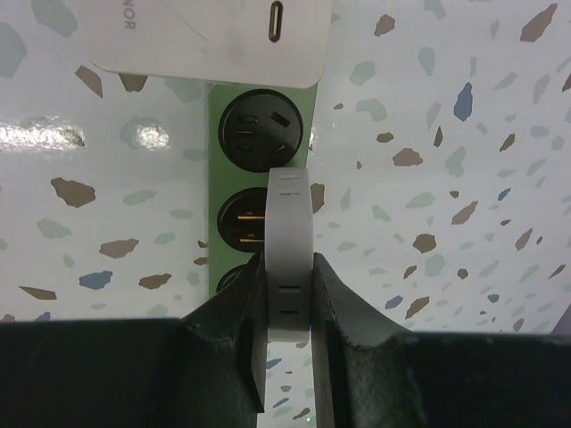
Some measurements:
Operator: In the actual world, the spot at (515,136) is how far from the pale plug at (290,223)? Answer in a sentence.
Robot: A straight line from the spot at (515,136) to the pale plug at (290,223) would be 190 mm long.
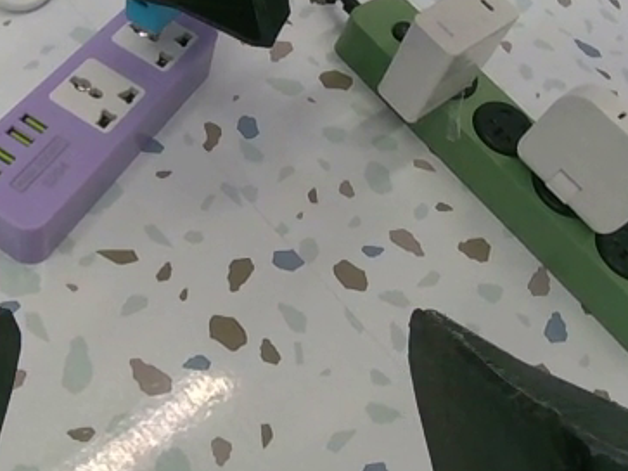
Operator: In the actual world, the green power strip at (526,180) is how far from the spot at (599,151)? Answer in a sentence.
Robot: A straight line from the green power strip at (526,180) to the spot at (599,151) would be 45 mm long.
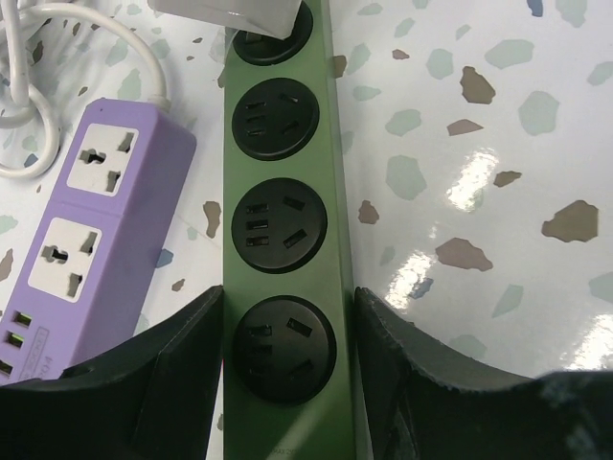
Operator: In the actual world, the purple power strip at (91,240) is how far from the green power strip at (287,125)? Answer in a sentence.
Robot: A straight line from the purple power strip at (91,240) to the green power strip at (287,125) would be 102 mm long.
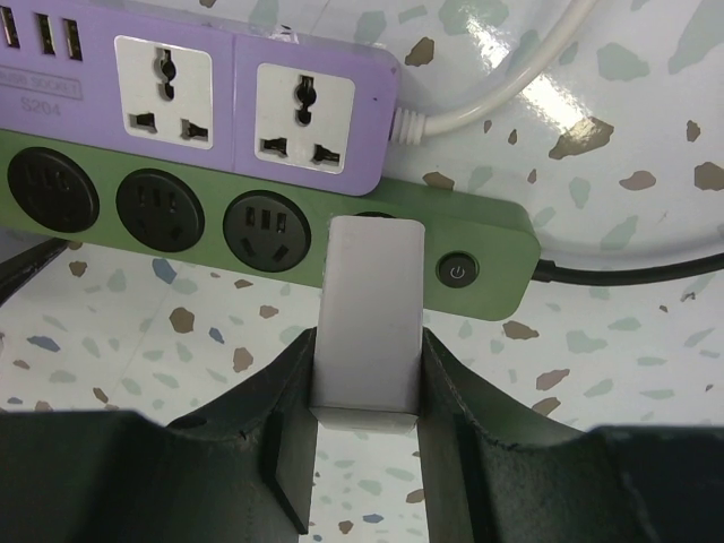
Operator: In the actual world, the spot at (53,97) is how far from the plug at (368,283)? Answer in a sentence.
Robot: A straight line from the spot at (53,97) to the plug at (368,283) would be 136 mm long.
